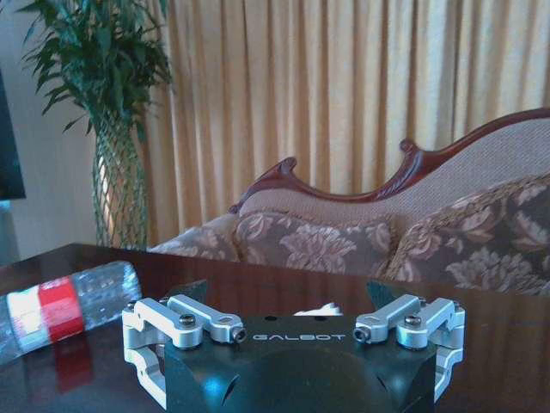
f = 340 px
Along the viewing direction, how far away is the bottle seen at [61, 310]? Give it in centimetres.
~33.4 cm
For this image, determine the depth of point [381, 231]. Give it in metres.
~1.410 m
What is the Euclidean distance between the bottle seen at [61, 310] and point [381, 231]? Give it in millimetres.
~1268 mm
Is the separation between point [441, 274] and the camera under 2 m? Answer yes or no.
yes
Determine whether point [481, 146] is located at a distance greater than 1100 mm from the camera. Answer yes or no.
yes
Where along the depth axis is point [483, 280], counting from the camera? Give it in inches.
~45.5 in
